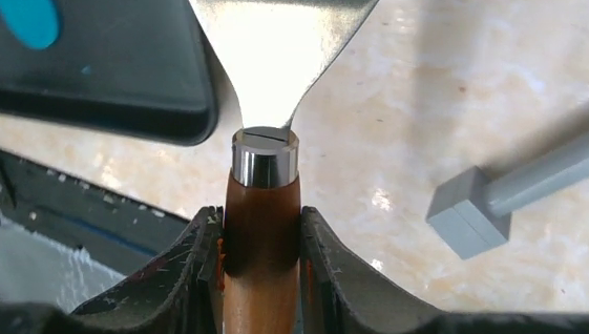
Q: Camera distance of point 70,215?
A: 491 millimeters
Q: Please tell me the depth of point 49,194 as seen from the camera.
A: 487 millimeters
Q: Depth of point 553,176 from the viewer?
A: 215 millimeters
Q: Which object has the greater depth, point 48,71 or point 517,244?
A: Point 48,71
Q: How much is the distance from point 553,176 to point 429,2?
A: 101 millimeters
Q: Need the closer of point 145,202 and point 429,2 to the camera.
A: Point 429,2
